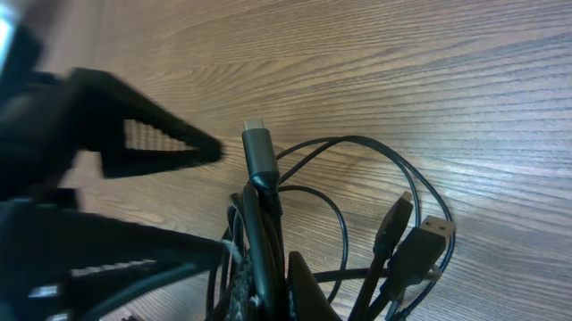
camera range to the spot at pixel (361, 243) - 32.1 cm
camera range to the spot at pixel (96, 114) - 15.4 cm
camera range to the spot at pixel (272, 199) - 9.9 cm
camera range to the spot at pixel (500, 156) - 25.8 cm
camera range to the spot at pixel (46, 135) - 11.2 cm
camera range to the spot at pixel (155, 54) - 62.3 cm
